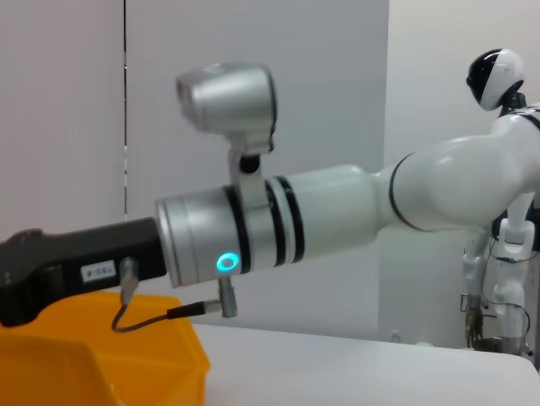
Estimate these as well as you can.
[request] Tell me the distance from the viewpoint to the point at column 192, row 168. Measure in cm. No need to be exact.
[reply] 86 centimeters.
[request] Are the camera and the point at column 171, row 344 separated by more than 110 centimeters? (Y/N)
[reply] N.
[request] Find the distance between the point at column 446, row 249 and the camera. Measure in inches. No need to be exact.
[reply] 102 inches.
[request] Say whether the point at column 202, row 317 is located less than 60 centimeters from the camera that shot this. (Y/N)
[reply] N.
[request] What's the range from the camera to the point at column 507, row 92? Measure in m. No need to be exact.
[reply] 1.99 meters.
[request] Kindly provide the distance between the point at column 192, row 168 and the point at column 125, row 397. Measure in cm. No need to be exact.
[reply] 42 centimeters.
